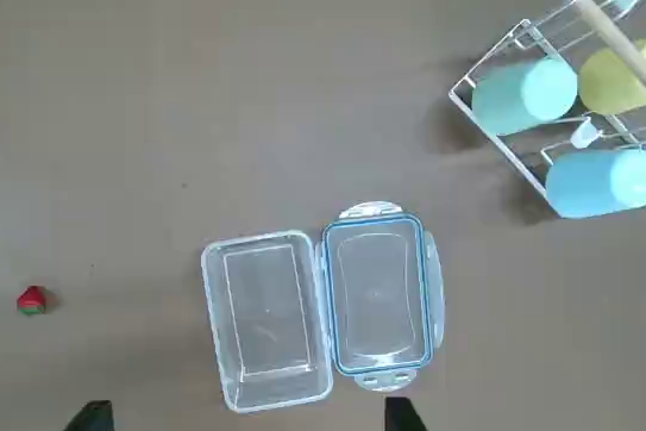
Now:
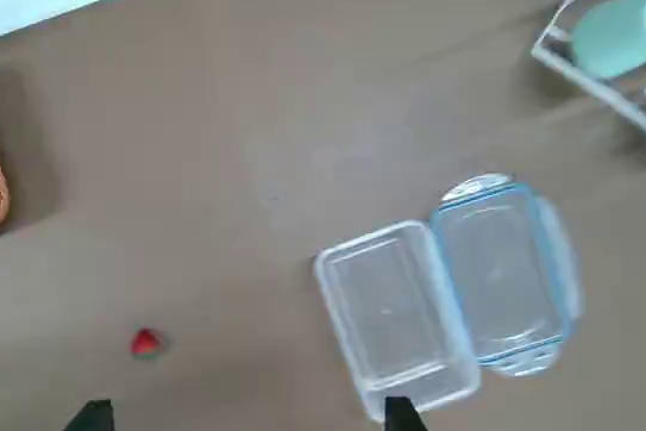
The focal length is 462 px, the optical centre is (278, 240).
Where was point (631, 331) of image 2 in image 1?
[483, 369]
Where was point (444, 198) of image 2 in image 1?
[341, 215]
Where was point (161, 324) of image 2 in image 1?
[52, 284]
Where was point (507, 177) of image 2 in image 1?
[400, 208]
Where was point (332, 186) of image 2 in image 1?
[237, 184]
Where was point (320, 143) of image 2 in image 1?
[234, 141]
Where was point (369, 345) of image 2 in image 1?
[245, 339]
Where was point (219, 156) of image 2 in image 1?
[135, 134]
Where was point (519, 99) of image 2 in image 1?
[427, 137]
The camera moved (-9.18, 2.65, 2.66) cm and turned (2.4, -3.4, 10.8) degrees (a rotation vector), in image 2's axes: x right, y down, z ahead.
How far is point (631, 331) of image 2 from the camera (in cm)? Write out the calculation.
In image 1: (483, 369)
Lens distortion: small
Corrected for the turn = (483, 369) rotated by (-2.4, 3.4, -10.8) degrees = (543, 349)
Disparity in x = 543 − 631 = -88 px
Pixels from centre = 543 − 278 = 265 px
Depth = (focal length × move right − pixels from centre × move ahead) / disparity = (462 × (-9.18) − 265 × 2.66) / (-88) = (-4241.16 − 704.9) / (-88) = -4946.06 / (-88) = 56.2 cm
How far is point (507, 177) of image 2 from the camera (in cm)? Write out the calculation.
In image 1: (400, 208)
Lens distortion: small
Corrected for the turn = (400, 208) rotated by (-2.4, 3.4, -10.8) degrees = (423, 202)
Disparity in x = 423 − 507 = -84 px
Pixels from centre = 423 − 278 = 145 px
Depth = (focal length × move right − pixels from centre × move ahead) / disparity = (462 × (-9.18) − 145 × 2.66) / (-84) = (-4241.16 − 385.7) / (-84) = -4626.86 / (-84) = 55.1 cm
